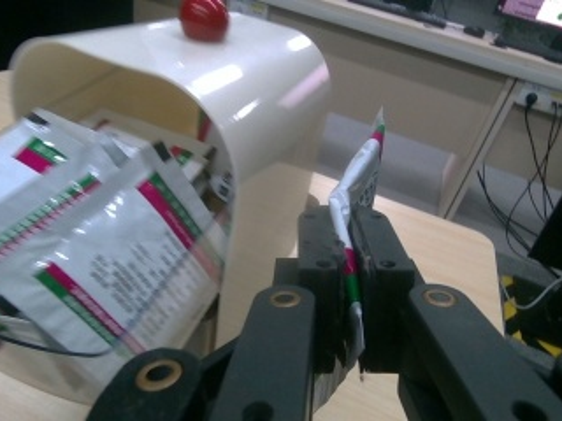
the packet @ x=111, y=278 width: 8 centimetres
distance from camera to the packet @ x=111, y=278: 15 centimetres
